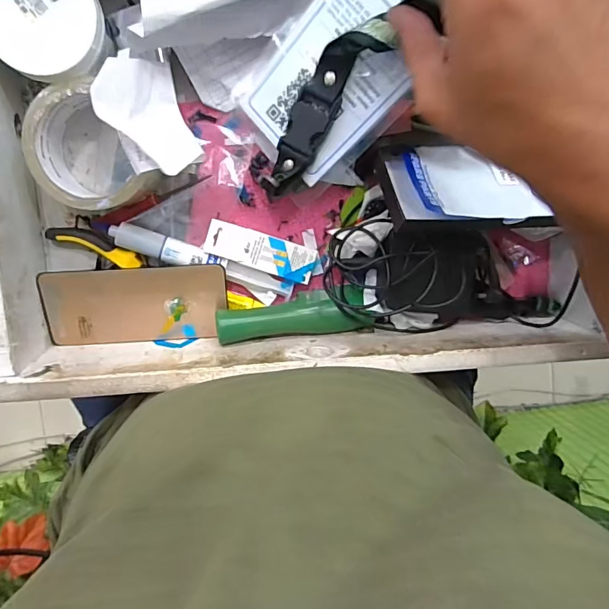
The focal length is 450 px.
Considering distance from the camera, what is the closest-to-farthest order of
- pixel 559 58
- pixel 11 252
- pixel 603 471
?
pixel 559 58 < pixel 11 252 < pixel 603 471

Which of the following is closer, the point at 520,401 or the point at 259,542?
the point at 259,542

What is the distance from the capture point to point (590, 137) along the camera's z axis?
0.660ft

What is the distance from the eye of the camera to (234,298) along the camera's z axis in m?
0.390

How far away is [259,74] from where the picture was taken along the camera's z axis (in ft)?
1.112

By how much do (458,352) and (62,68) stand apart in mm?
357

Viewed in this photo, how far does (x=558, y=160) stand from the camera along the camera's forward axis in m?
0.210

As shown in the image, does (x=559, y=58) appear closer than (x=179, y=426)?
Yes

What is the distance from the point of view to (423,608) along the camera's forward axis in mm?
195

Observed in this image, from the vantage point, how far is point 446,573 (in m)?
0.205

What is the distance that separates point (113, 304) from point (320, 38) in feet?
0.889

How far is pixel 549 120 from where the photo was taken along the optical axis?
0.648ft

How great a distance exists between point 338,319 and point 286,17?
0.239 m

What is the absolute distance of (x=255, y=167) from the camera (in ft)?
1.181

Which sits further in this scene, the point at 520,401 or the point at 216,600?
the point at 520,401

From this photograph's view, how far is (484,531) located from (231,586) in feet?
0.381

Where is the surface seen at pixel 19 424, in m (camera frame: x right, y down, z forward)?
(-0.658, 0.271, 1.017)

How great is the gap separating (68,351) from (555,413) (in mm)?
1100

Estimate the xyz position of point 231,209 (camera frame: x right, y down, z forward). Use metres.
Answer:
(-0.064, -0.083, 0.374)

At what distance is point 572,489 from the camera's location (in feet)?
2.175

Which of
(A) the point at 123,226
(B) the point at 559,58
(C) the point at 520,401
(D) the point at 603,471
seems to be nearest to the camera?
(B) the point at 559,58

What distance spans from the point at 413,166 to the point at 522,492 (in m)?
0.221

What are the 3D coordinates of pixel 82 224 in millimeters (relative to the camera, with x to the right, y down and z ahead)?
(-194, -71, 374)
